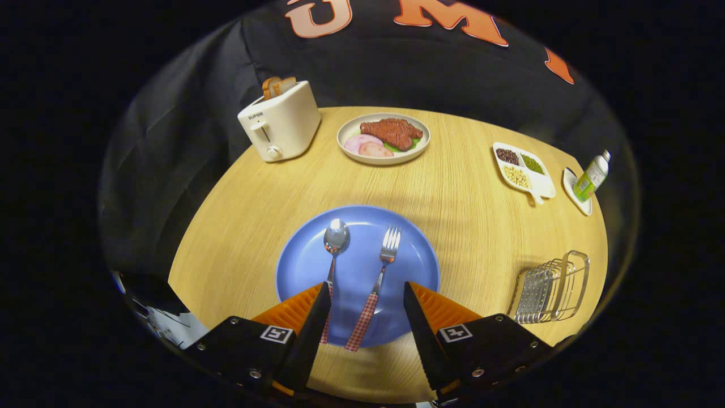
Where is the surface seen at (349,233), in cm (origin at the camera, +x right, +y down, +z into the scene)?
(-2.3, 3.4, 24.5)

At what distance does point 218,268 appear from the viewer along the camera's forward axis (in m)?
0.233

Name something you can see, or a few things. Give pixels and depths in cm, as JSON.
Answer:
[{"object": "round light wooden table", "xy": [470, 227], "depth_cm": 24.1}]

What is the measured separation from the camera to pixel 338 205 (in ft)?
0.946

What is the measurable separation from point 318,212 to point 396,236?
0.129 metres

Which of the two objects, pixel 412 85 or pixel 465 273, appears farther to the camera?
pixel 412 85

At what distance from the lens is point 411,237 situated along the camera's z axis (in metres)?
0.226

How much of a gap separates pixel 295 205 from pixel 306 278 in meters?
0.143

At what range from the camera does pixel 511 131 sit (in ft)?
1.310

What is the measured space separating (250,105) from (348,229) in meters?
0.390

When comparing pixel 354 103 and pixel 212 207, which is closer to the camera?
pixel 212 207

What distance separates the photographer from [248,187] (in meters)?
0.341

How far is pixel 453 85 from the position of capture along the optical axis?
0.407m

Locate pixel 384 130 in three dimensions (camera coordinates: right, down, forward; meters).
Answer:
(0.037, -0.198, 0.361)

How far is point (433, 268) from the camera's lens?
0.625 ft

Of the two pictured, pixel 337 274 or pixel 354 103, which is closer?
pixel 337 274

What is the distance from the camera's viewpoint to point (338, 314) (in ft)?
0.611

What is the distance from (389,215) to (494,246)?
163mm
